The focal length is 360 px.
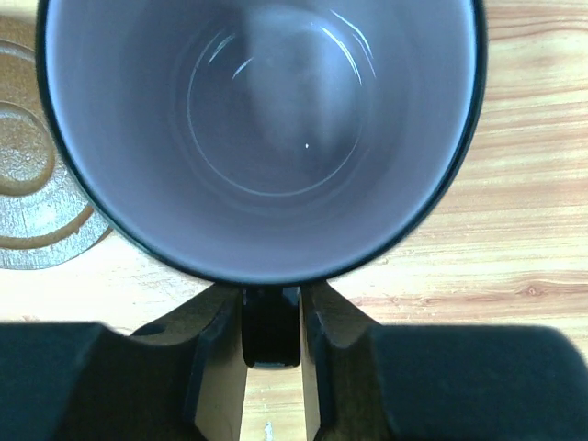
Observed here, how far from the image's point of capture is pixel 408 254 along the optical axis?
17.8cm

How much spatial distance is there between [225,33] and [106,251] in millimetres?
118

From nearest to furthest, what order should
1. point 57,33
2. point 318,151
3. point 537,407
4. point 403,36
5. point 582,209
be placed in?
point 537,407 < point 57,33 < point 403,36 < point 318,151 < point 582,209

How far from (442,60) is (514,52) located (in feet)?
0.36

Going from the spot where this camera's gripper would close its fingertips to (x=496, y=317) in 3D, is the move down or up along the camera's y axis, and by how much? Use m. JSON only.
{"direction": "down", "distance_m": 0.033}

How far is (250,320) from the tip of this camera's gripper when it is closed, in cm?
4.3

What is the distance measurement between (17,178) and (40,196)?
0.040ft

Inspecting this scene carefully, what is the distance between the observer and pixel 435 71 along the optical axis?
80 mm

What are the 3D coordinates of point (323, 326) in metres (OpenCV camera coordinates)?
(0.007, 0.023, 0.076)

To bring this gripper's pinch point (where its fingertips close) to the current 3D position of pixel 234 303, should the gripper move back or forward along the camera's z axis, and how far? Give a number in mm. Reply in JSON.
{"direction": "back", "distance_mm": 49}

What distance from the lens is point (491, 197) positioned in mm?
172

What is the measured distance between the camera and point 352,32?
12.1 cm

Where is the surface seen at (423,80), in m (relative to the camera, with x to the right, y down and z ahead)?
(0.032, -0.033, 0.086)

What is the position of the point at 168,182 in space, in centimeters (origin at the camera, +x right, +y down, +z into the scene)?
(-3.4, -1.0, 9.9)

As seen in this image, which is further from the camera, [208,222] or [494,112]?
[494,112]

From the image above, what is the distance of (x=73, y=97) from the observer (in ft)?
0.24

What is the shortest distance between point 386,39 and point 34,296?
7.87 inches

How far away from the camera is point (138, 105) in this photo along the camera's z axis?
9.5 centimetres

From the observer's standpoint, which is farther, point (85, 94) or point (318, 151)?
point (318, 151)

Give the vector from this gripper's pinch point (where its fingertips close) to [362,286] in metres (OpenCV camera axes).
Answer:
(0.043, 0.015, 0.033)

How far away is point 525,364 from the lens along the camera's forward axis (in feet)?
0.10

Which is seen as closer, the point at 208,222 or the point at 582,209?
the point at 208,222

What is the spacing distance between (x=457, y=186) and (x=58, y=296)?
20.7cm

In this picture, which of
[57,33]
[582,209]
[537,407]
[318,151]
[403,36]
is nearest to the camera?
[537,407]

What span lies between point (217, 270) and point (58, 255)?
0.13 m

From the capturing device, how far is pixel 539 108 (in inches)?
6.37

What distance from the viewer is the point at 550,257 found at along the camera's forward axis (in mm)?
179
